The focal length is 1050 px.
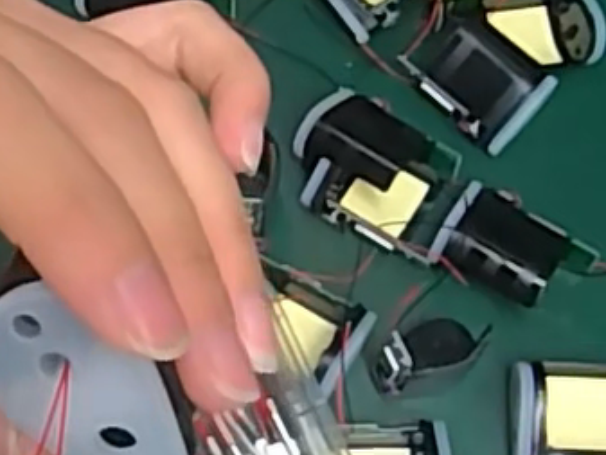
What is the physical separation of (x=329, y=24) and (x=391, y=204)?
0.256 feet

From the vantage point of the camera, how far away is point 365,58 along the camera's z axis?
0.411 metres

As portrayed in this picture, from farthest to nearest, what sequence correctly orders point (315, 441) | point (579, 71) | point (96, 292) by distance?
point (579, 71) > point (315, 441) > point (96, 292)

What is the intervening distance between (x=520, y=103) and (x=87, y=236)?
0.287 m

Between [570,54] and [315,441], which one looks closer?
[315,441]

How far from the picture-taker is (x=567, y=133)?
0.399 metres

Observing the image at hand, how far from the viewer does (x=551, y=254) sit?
14.67 inches

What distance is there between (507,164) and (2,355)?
28.6 centimetres

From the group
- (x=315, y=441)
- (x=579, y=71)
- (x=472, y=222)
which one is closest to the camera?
(x=315, y=441)

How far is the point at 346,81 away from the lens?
40.6cm

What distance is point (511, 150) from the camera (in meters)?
0.397

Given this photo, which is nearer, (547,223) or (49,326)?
(49,326)

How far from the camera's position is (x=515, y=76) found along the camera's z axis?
1.279 ft

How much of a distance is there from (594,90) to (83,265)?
31.8cm

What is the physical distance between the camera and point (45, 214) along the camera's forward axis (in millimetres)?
125

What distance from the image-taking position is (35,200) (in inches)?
4.94

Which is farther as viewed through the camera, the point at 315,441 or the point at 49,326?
the point at 315,441

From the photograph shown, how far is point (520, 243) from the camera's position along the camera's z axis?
372 millimetres

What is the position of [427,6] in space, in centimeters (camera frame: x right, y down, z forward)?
(4.8, -8.6, 41.4)

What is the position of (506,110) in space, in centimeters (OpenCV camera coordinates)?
(7.4, -4.3, 38.9)

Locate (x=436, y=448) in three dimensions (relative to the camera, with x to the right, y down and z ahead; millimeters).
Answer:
(44, 73, 346)

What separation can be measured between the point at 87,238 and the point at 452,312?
25.8 centimetres

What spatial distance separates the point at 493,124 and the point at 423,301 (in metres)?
0.072
